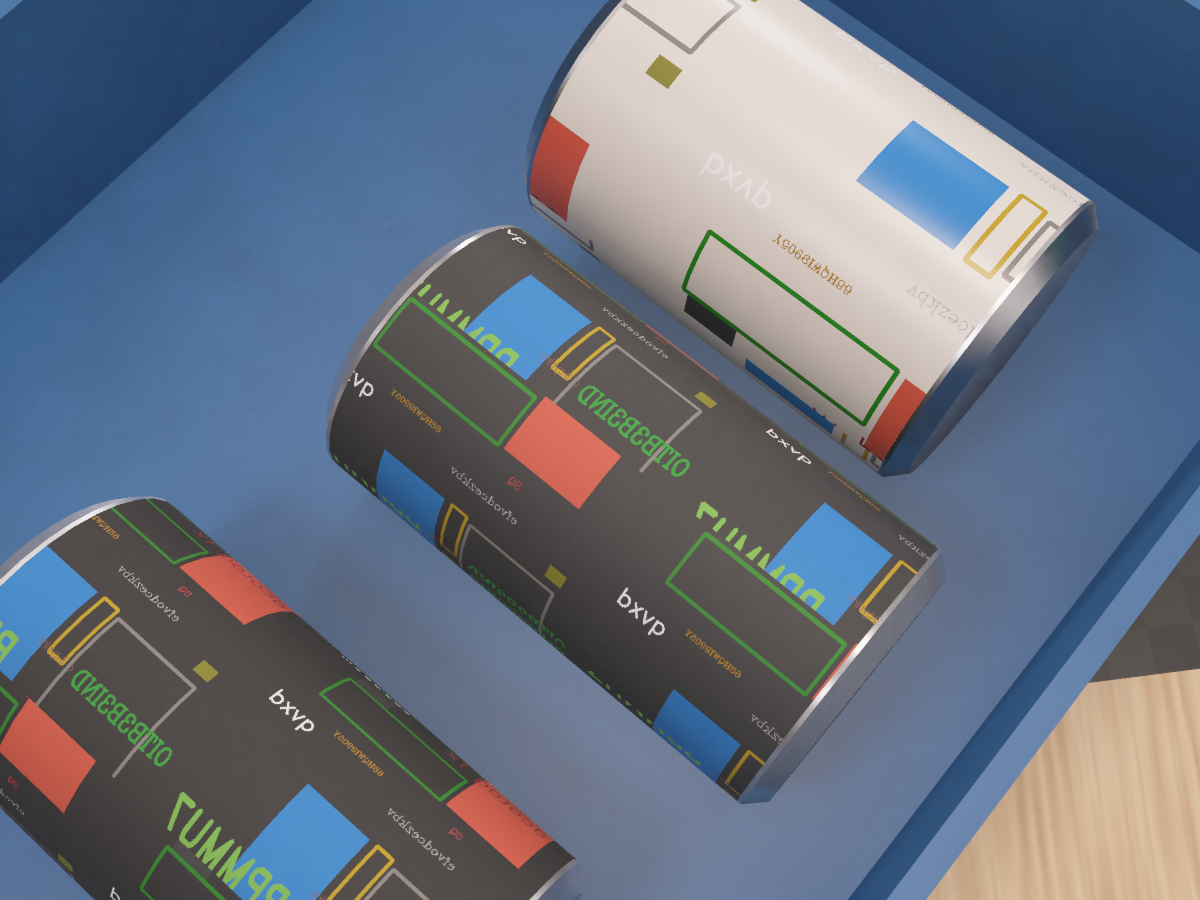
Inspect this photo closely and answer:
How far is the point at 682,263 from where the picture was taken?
0.332 metres

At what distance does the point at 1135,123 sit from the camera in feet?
1.217

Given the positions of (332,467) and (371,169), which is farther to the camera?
(371,169)

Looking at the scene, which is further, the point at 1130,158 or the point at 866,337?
the point at 1130,158

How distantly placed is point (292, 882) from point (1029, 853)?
16.4 centimetres

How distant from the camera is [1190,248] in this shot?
39.1 cm

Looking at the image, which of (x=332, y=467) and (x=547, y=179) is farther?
(x=332, y=467)

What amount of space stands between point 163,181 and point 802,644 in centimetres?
21.2

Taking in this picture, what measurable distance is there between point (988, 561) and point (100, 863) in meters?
0.204

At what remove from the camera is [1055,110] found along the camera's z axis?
0.387 m

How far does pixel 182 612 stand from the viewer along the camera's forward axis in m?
0.294

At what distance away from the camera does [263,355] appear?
0.380 metres

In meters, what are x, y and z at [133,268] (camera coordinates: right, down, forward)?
(-0.116, -0.045, 0.388)

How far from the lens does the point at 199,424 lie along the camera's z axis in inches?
14.69

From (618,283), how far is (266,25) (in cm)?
11.7

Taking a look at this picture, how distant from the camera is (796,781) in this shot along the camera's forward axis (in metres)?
0.344

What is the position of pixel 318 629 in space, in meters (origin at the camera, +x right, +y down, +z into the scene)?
(-0.064, 0.041, 0.356)

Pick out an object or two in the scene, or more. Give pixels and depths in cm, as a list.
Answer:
- can [627,505]: 29.8 cm
